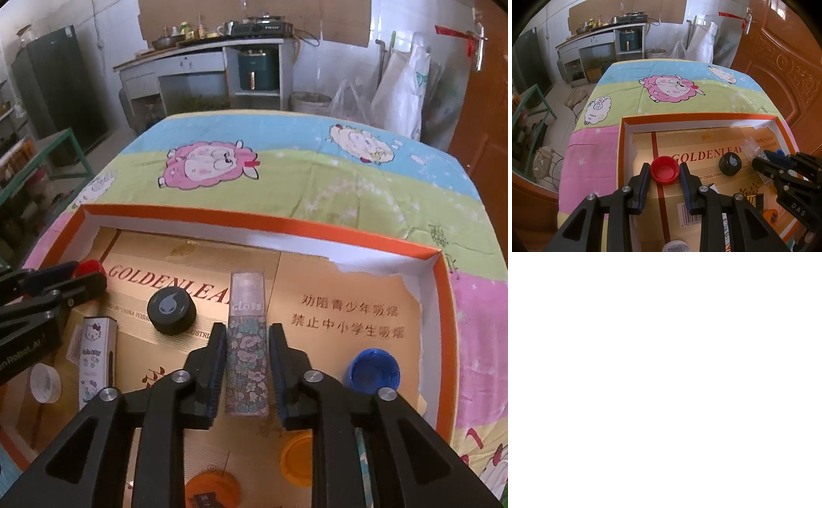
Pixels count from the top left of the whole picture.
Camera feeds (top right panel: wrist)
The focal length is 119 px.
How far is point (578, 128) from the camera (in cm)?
15.7
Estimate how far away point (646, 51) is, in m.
1.286
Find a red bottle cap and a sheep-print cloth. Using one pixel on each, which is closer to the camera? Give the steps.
Red bottle cap: pixel (664, 171), depth: about 12.3 cm
Sheep-print cloth: pixel (667, 92), depth: about 21.8 cm
Compare the depths: 12.3 < 21.8
Closer to the camera: red bottle cap
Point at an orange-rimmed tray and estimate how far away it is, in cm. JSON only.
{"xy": [698, 117], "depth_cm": 14.9}
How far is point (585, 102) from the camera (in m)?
1.093
